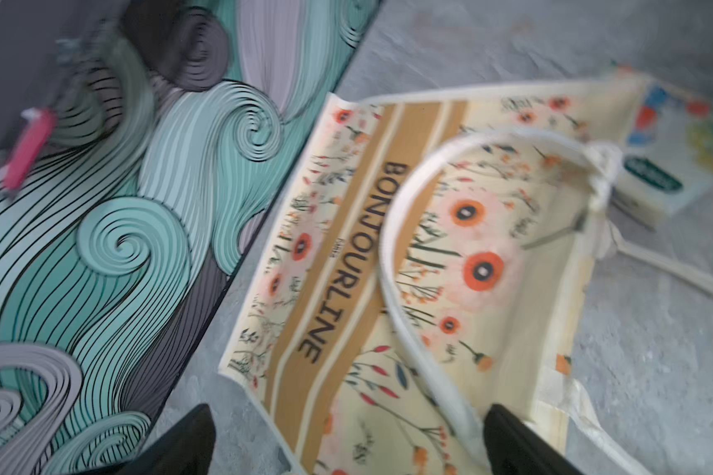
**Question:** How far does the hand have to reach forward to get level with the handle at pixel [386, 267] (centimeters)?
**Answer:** 15.3

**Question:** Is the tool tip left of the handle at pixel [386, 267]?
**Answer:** Yes

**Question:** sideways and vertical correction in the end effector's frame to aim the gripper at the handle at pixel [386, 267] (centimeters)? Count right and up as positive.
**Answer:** [3.5, -3.3]

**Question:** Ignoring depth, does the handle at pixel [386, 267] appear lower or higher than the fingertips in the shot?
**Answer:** Higher

